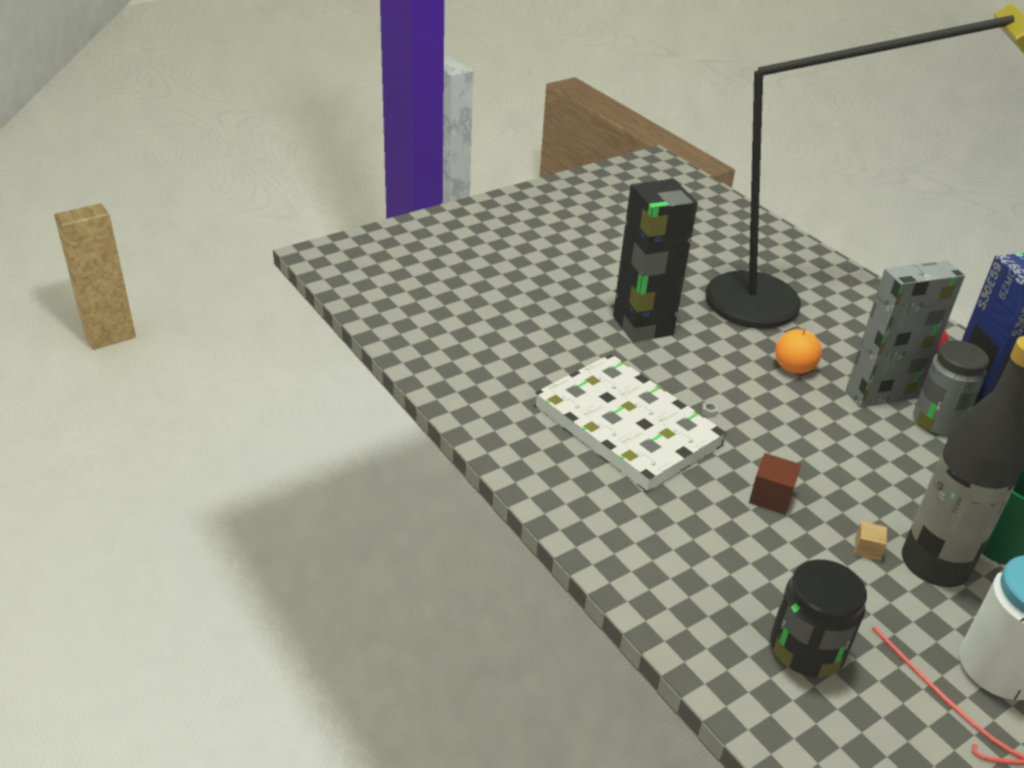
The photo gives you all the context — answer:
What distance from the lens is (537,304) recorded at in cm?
152.3

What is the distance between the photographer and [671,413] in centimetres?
130.3

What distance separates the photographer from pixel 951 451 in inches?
41.23

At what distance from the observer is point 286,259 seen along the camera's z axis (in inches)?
62.45

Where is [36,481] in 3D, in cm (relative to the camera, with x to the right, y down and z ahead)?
(-107.7, 22.1, 232.4)

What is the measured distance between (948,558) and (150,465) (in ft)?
6.011

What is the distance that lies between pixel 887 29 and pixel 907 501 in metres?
4.482

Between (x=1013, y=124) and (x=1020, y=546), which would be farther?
(x=1013, y=124)

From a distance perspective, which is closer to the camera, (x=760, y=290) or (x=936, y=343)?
(x=936, y=343)

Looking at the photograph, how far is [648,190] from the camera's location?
1.361 meters

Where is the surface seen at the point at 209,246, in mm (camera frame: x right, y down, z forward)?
(-929, -422, 3152)

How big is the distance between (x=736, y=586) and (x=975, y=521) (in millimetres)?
254

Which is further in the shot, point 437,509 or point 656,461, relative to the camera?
point 437,509

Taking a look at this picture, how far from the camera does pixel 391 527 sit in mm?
2267

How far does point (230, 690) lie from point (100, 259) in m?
1.218

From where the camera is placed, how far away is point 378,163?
3.646 m

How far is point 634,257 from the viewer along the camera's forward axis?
140.2cm

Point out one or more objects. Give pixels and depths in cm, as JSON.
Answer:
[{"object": "box", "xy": [653, 258], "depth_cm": 137.6}, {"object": "block", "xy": [774, 483], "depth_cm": 118.2}]
